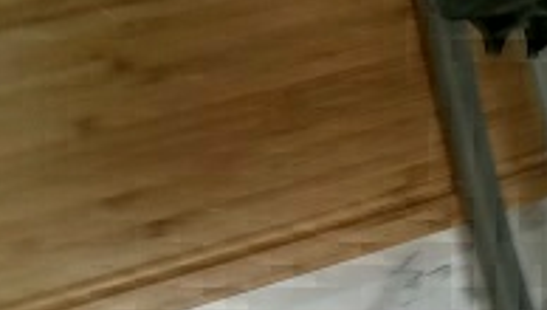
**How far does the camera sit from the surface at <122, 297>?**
36.6 cm

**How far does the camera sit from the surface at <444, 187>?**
39.2 cm

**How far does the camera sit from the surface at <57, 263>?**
36.5 cm

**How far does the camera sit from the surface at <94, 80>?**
37.9 cm

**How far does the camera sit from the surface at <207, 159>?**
38.0 cm

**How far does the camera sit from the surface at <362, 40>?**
39.7 cm

